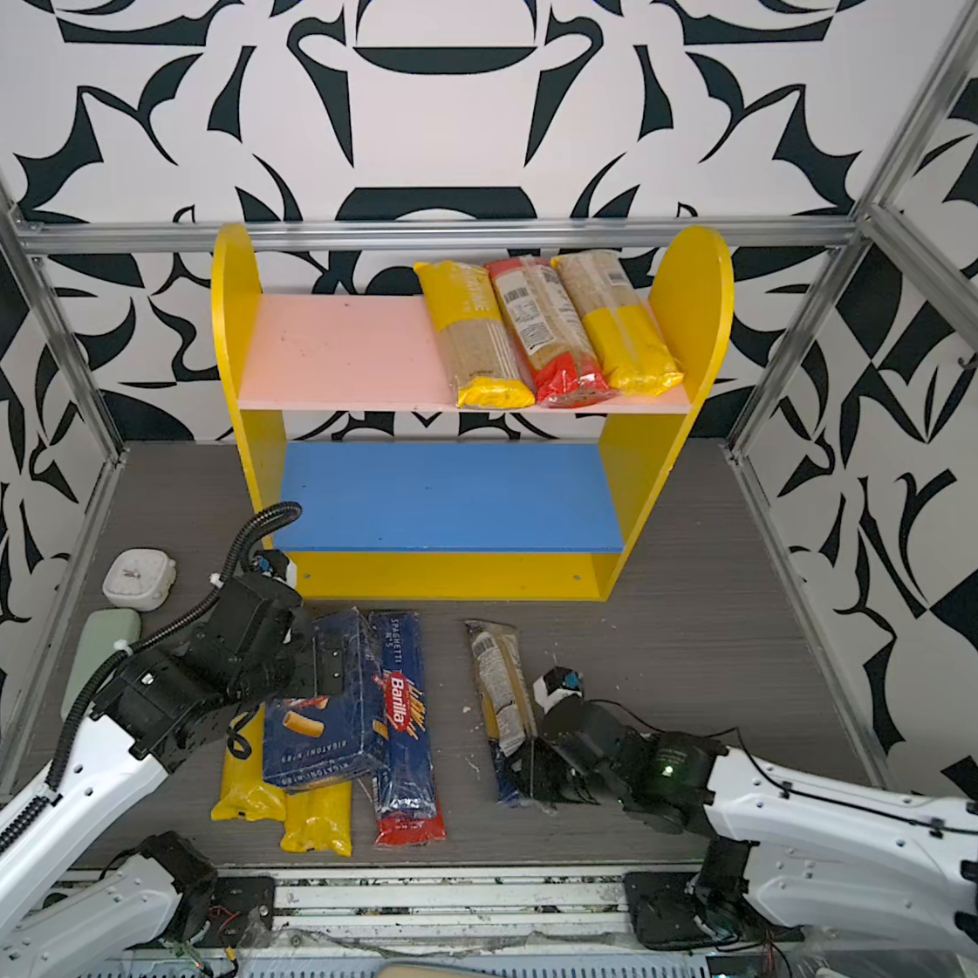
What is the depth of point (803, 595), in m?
1.08
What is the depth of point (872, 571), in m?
0.94
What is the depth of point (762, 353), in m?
1.13
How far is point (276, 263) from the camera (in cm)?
98.6
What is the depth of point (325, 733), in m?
0.79
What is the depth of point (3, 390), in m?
0.96
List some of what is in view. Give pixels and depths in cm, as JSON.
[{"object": "yellow end spaghetti bag", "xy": [634, 350], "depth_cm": 71.9}, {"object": "red end spaghetti bag", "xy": [550, 333], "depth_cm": 72.9}, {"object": "white round device", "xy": [136, 578], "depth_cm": 100.1}]
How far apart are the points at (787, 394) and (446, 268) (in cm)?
69.7
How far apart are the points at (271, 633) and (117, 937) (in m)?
0.31
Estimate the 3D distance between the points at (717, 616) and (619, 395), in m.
0.50
